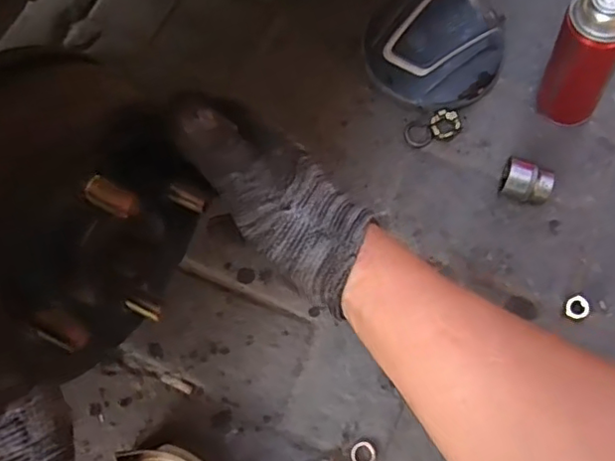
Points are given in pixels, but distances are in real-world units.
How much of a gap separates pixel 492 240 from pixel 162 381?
0.334 m

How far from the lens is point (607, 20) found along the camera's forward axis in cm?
46.8

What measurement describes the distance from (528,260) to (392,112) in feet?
0.668

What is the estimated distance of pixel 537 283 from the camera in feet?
1.851

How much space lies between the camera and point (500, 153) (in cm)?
60.4

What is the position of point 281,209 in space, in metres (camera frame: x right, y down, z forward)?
(-0.010, -0.010, 0.297)

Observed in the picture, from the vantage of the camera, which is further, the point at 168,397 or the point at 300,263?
the point at 168,397

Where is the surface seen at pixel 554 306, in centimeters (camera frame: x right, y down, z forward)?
(23.3, 7.1, 55.0)

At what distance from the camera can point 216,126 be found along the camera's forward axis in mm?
293

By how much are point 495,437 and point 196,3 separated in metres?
0.594

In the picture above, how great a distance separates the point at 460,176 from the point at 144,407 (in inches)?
14.49

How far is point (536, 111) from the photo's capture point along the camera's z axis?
2.013 ft

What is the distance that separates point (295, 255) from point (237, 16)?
1.544 ft

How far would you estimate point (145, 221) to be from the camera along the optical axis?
0.344 m

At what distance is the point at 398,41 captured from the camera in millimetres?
623

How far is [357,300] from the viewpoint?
1.014 feet

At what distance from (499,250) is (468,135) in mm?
127

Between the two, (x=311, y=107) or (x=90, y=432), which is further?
(x=311, y=107)

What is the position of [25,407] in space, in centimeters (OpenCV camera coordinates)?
(-10.6, 6.8, 25.3)

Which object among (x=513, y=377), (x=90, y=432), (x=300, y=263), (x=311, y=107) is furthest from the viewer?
(x=311, y=107)

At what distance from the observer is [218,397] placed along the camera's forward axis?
569 millimetres

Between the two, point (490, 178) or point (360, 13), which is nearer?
point (490, 178)

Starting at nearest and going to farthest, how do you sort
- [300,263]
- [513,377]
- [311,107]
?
[513,377]
[300,263]
[311,107]
